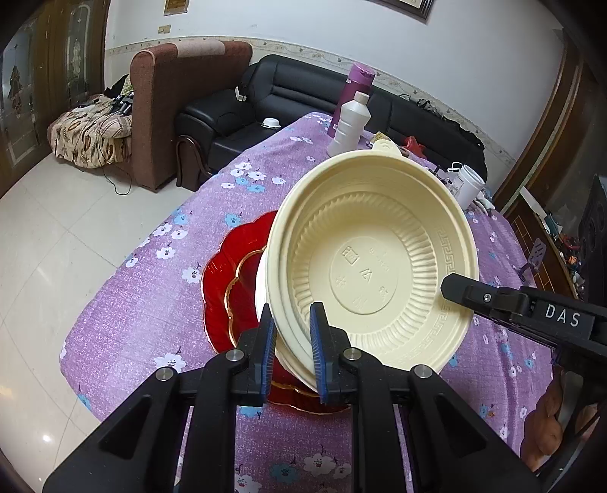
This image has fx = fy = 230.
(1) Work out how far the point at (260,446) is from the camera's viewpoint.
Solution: around 136 millimetres
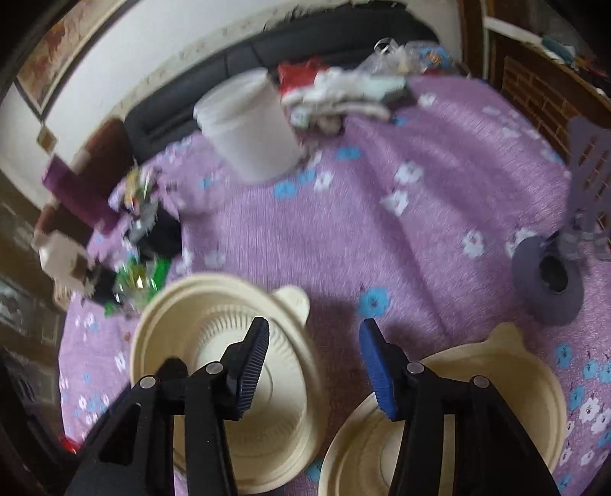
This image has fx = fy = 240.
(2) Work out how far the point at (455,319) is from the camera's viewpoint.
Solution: around 132 millimetres
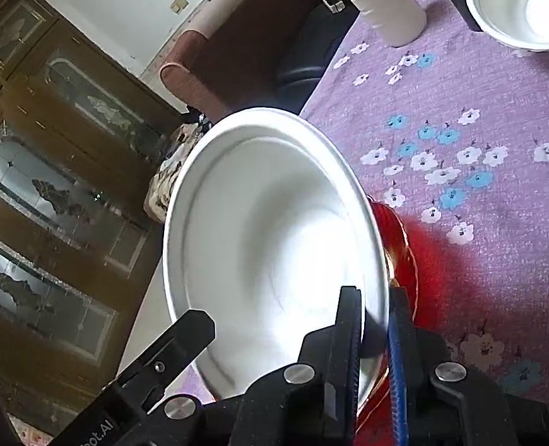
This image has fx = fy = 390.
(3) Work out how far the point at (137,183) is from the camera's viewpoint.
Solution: around 3206 millimetres
